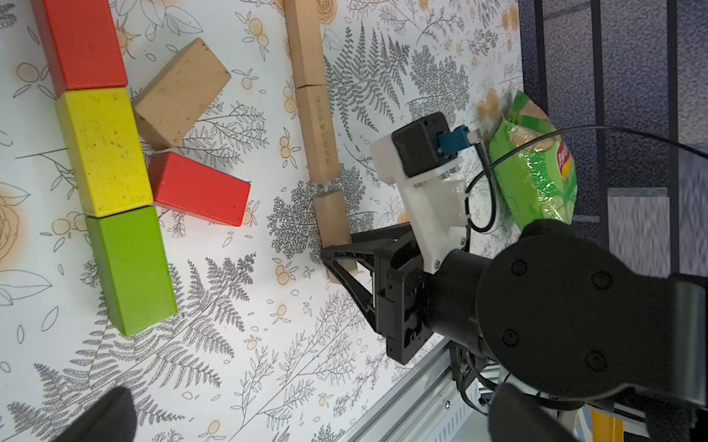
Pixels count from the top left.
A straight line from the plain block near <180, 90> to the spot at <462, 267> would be 8 inches long.
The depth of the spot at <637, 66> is 25 inches.
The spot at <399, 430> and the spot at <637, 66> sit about 25 inches from each other.
